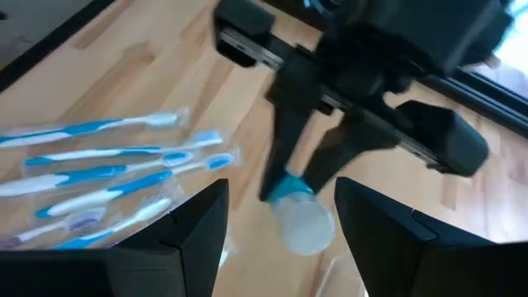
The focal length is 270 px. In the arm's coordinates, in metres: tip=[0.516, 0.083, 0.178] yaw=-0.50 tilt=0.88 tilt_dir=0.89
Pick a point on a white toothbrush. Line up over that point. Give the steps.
White toothbrush: pixel (158, 206)
Where the gripper would land: (286, 194)
Offset right in the image ≈ -0.077 m
Offset up in the image ≈ 0.037 m, after correcting for the viewing angle (in raw pixels, the point is below the landing spot)
Image right, in the arm's axes = (cos(yaw), sin(yaw)) = (cos(-0.50), sin(-0.50)) = (0.878, -0.479)
Image up, in the arm's axes = (-sin(yaw), cos(yaw)) = (0.479, 0.878)
Move = offset right · image right + offset up · image up = -0.077 · (0.878, -0.479) + 0.037 · (0.479, 0.878) = (-0.050, 0.069) m
Goal = tip + move = (0.516, 0.083) + (-0.050, 0.069) = (0.466, 0.152) m
Distance to move = √((-0.050)² + 0.069²) = 0.085 m
Lined up before moving (within 0.02 m)? 0.085 ≥ 0.02, so no
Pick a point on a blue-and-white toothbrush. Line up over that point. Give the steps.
Blue-and-white toothbrush: pixel (206, 139)
Where the gripper would land: (286, 194)
Offset right in the image ≈ -0.040 m
Offset up in the image ≈ 0.116 m
Image right, in the arm's axes = (cos(yaw), sin(yaw)) = (cos(-0.50), sin(-0.50)) = (0.878, -0.479)
Image up, in the arm's axes = (-sin(yaw), cos(yaw)) = (0.479, 0.878)
Move = offset right · image right + offset up · image up = -0.040 · (0.878, -0.479) + 0.116 · (0.479, 0.878) = (0.020, 0.121) m
Goal = tip + move = (0.516, 0.083) + (0.020, 0.121) = (0.536, 0.204) m
Distance to move = √(0.020² + 0.121²) = 0.123 m
Lined up before moving (within 0.02 m)? 0.123 ≥ 0.02, so no
